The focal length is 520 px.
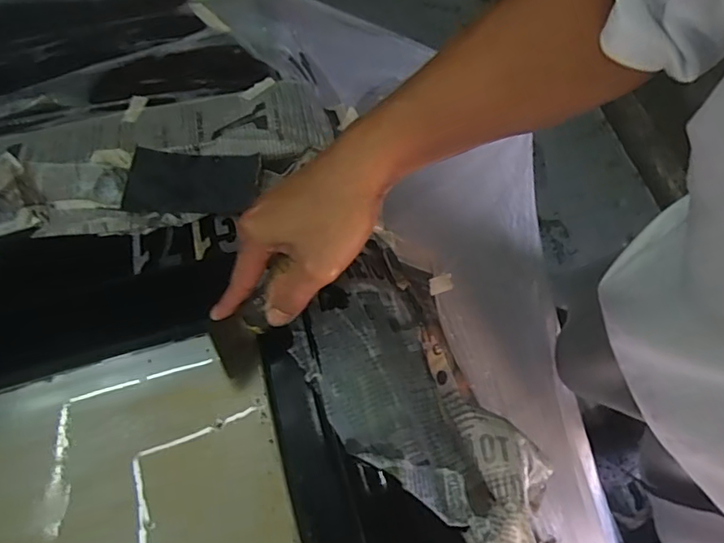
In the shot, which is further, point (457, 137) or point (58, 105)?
point (58, 105)

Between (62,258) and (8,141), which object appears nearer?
(62,258)

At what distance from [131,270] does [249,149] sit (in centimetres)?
15.6

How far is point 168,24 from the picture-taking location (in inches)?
29.62

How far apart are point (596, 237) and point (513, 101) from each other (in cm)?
191.0

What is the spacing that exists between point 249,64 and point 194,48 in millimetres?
97

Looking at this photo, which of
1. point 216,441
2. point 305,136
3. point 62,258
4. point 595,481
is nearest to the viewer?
point 216,441

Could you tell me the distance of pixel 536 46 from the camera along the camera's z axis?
31.7cm

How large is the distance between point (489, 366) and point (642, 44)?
0.420 metres

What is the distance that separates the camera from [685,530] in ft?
2.209

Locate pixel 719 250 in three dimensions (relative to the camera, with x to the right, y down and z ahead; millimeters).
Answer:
(223, -13, 326)

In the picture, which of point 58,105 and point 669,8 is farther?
point 58,105

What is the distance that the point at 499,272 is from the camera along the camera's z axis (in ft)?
2.476

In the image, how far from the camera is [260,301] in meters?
0.369

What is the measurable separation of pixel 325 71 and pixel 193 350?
449 millimetres

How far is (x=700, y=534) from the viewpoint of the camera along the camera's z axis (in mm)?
649

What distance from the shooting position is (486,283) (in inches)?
28.59

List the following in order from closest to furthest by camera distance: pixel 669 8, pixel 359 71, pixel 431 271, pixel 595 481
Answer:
pixel 669 8 → pixel 431 271 → pixel 359 71 → pixel 595 481

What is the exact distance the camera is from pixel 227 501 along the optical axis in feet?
1.097

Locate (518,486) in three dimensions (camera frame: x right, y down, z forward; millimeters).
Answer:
(102, 141, 343)

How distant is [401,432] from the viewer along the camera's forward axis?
1.160 ft

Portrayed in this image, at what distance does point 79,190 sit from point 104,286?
0.109 m

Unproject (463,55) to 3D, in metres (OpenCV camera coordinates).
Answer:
(0.063, -0.133, 0.322)
